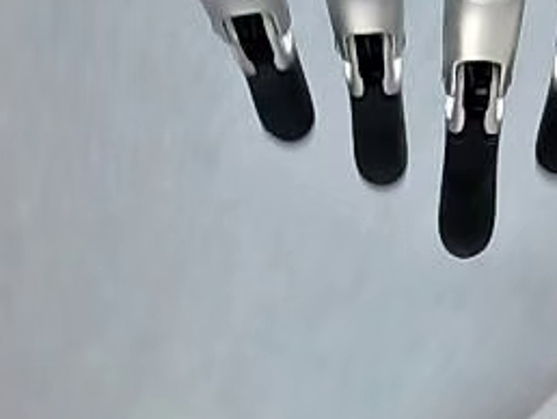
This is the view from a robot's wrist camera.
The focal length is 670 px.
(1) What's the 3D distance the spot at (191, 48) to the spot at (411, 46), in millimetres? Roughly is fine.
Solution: 272
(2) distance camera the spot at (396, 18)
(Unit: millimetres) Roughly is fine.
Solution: 184
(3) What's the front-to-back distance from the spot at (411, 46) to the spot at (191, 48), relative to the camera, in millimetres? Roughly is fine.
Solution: 170
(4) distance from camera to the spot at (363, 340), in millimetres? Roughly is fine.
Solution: 665
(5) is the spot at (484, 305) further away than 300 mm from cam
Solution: yes
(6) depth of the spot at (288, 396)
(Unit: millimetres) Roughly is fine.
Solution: 730
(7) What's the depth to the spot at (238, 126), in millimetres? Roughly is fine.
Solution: 766
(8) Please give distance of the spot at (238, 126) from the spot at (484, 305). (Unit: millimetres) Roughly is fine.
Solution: 338
